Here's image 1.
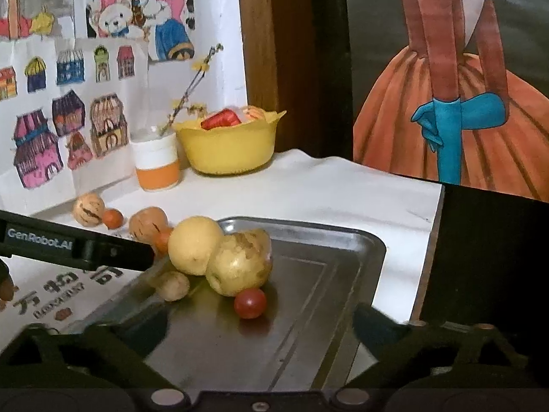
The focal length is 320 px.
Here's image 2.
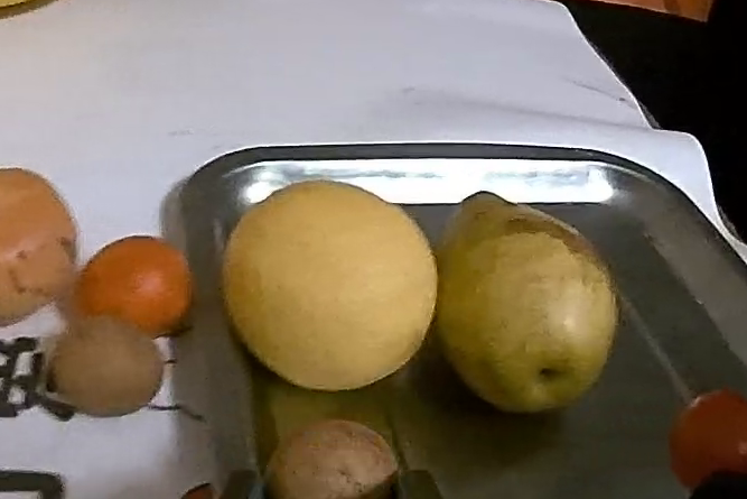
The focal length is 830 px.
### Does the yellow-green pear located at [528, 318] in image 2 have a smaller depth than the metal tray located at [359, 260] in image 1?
Yes

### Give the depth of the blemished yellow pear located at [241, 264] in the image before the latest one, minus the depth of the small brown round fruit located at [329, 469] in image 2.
8.4 centimeters

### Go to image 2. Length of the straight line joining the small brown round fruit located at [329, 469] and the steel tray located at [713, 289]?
19.7 centimeters

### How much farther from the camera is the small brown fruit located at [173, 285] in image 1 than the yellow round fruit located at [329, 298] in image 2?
4.8 centimeters

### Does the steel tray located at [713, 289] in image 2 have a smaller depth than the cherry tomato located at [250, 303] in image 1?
No

